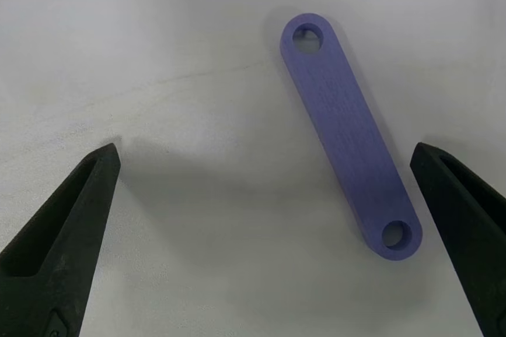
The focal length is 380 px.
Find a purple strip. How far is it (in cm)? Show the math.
Position in the image: (320, 70)
Endpoints: (296, 17), (404, 258)
Apparent span = √((404 - 296)² + (258 - 17)²) = 264 px
Real span ≈ 8.9 cm
Depth = focal length · real span / apparent span = 380 · 8.9 / 264 = 12.8 cm
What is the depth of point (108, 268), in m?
0.131
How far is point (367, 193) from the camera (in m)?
0.125
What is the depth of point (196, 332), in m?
0.132
